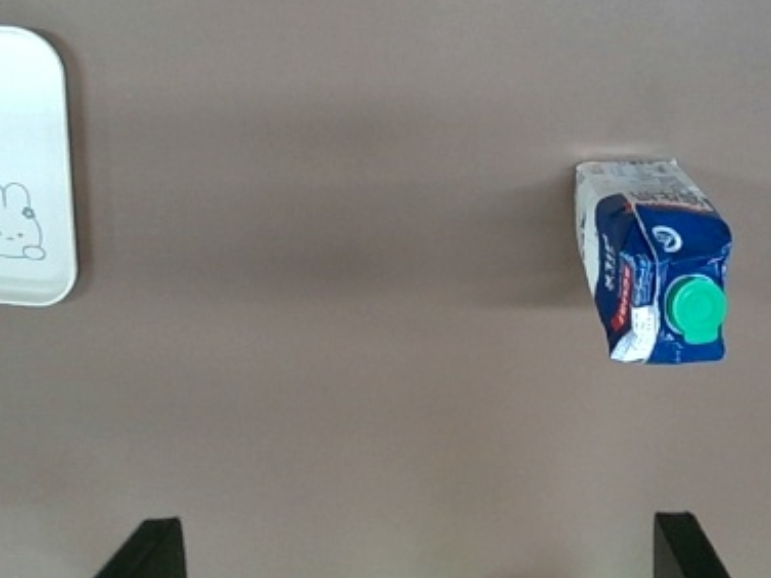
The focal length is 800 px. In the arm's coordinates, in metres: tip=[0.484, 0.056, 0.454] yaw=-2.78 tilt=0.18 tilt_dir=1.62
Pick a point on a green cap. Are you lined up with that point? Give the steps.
Green cap: at (694, 302)
Spot straight below the gripper: (485, 147)
Gap right in the picture: about 0.115 m
Gap up in the picture: about -0.047 m
Picture right, in the arm's axes = (cos(yaw), sin(yaw)) = (cos(-2.78), sin(-2.78)) = (-0.935, -0.354)
Picture up, in the arm's axes = (-sin(yaw), cos(yaw)) = (0.354, -0.935)
Move = gap right * picture right + gap up * picture up = 0.115 * (-0.935, -0.354) + (-0.047) * (0.354, -0.935) = (-0.124, 0.003) m
Target = tip + move = (0.484, 0.056) + (-0.124, 0.003) = (0.360, 0.059) m
Distance to move = sqrt((-0.124)^2 + 0.003^2) = 0.124 m
Lined up (within 0.02 m)? 0.124 >= 0.02, so no
